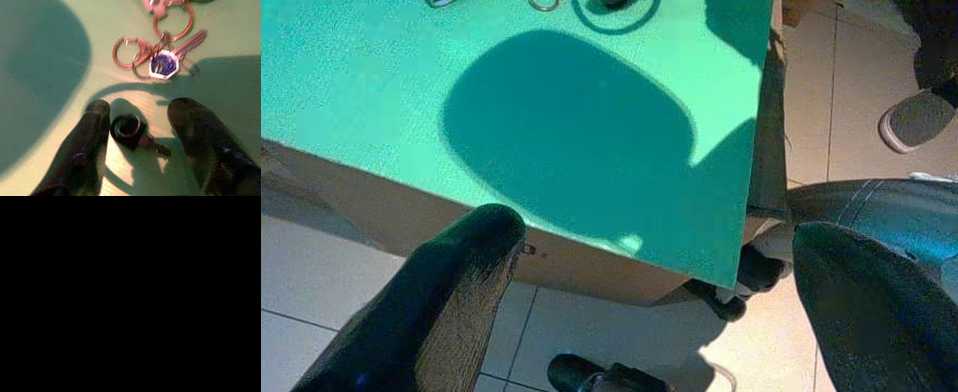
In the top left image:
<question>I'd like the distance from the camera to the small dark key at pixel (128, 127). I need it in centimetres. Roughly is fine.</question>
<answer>12</answer>
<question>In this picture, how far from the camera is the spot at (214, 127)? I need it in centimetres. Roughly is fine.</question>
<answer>7</answer>
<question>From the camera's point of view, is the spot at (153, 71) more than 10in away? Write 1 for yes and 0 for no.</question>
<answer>0</answer>
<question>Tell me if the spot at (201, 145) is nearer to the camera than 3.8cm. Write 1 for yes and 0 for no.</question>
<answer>0</answer>
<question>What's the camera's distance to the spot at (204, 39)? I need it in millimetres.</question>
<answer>119</answer>
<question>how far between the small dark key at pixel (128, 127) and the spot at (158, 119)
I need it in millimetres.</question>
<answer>22</answer>
